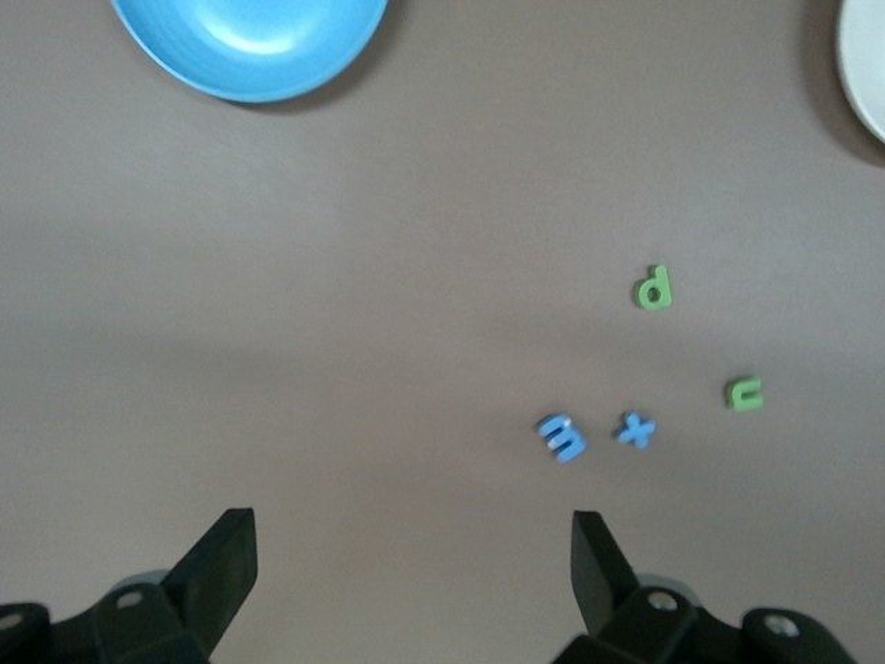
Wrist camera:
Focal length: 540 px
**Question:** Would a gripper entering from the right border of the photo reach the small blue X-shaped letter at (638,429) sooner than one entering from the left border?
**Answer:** Yes

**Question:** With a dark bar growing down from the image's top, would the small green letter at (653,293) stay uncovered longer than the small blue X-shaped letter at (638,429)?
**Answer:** No

